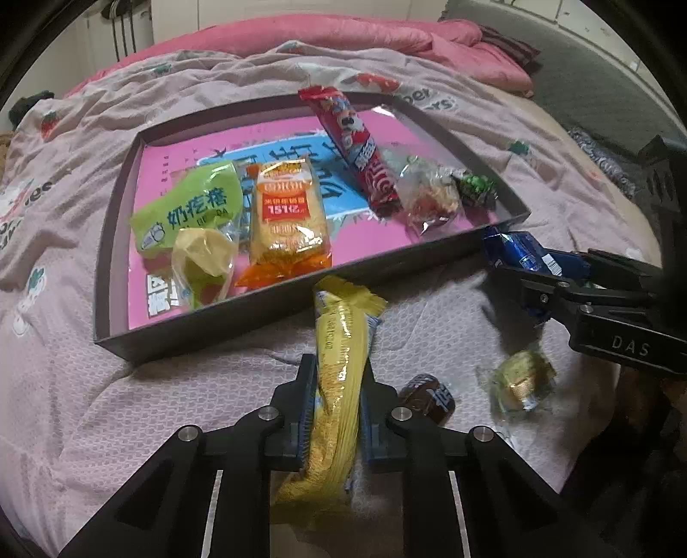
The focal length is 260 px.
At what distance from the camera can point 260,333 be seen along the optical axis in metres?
0.13

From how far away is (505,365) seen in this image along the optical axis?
0.12 meters

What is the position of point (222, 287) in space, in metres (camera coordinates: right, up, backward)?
(-0.054, 0.003, -0.116)

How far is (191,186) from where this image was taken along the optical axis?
0.13 meters

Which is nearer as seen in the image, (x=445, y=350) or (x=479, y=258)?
(x=445, y=350)

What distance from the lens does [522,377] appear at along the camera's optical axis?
0.11m

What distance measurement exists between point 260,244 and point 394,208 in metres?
0.10

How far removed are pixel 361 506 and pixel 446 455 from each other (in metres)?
0.06

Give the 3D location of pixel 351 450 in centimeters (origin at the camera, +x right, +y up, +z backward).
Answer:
(0.5, -5.7, -8.4)

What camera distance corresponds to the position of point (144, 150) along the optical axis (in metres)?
0.18

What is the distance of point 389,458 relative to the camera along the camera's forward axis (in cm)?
6.4

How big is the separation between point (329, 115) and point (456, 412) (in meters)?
0.21

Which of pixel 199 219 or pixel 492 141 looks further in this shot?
pixel 492 141

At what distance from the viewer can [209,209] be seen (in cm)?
12.8

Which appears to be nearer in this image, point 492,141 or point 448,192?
point 448,192

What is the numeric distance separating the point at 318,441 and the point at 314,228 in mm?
99

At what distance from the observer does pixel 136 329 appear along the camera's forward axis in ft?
0.29
